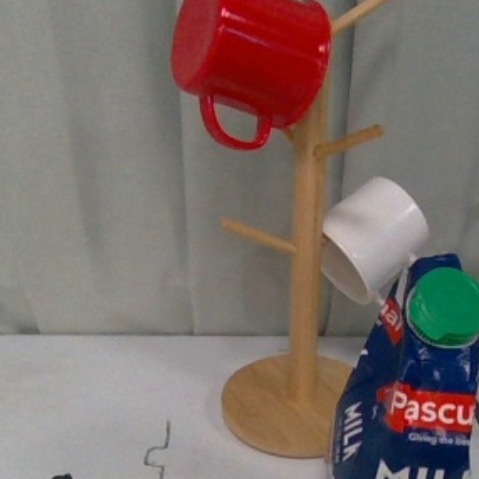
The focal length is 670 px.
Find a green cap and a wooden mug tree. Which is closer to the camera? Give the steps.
Green cap: pixel (446, 305), depth ~ 26.5 cm
Wooden mug tree: pixel (278, 402), depth ~ 52.3 cm
Compare the depths: 26.5 < 52.3
Closer: green cap
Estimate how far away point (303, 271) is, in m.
0.46
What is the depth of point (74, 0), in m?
0.45
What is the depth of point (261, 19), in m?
0.36
